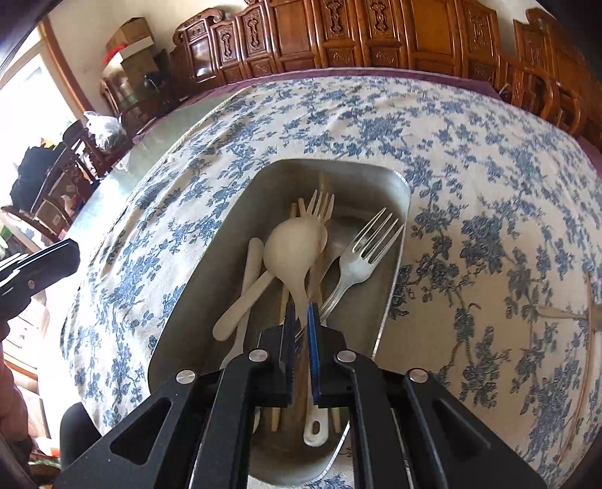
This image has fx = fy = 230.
How do the spot at pixel 307,453 and the spot at pixel 304,121 compare, which is closer to the camera?
That's the spot at pixel 307,453.

How far away from the viewer does the spot at pixel 135,286 sit?
About 229mm from the camera.

How far is the spot at pixel 145,169 from me, looking through this camera?
Looks like 422mm.

What's the distance from my viewpoint to the spot at pixel 292,344?
Its depth is about 90mm.

How far away from the viewer does the spot at pixel 385,365 sit?
That's 135mm.

Find the distance between the spot at pixel 374,79 and the camera.
About 404mm.

Estimate how far the spot at pixel 307,453 lies from the spot at pixel 145,169 in the physical scene.
I'd say 579mm.

